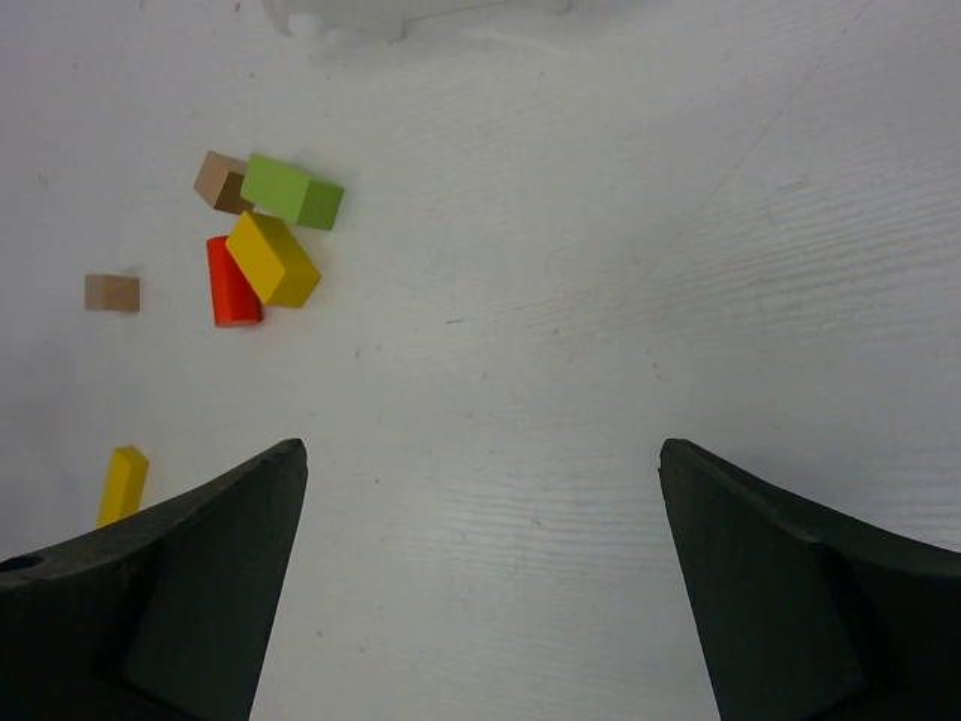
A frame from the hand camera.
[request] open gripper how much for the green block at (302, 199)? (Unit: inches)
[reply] 1.0
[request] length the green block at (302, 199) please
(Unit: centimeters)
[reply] 5.4
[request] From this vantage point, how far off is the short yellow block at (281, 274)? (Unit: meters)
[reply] 0.298
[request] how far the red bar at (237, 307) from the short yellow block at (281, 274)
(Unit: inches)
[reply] 1.9
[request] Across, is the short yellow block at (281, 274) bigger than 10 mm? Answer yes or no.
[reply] Yes
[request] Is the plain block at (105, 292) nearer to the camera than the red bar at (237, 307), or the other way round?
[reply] red bar
